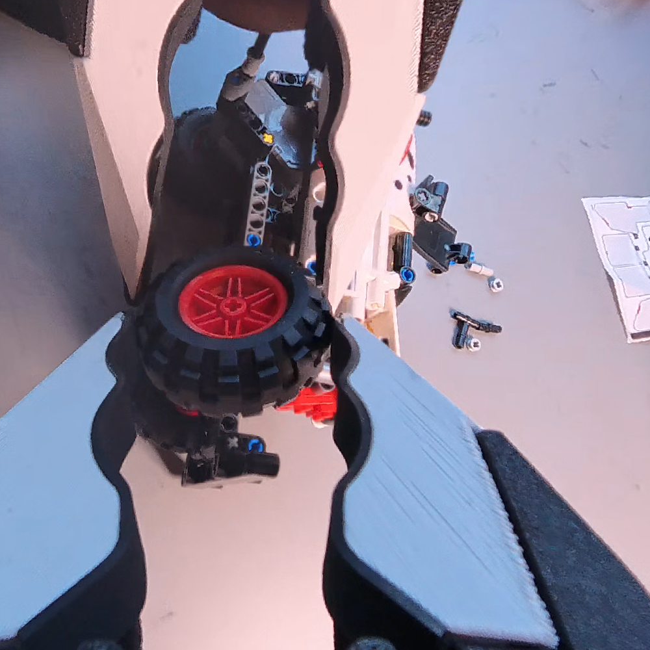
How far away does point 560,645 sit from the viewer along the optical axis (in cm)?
6.4

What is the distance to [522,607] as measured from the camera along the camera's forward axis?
0.220 feet

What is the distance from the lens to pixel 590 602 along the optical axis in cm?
6.9

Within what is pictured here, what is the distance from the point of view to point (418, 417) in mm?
100

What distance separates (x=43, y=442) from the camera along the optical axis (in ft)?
0.266

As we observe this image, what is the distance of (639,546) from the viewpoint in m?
0.346

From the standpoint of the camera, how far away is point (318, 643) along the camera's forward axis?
0.786ft

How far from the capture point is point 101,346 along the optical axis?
0.358ft
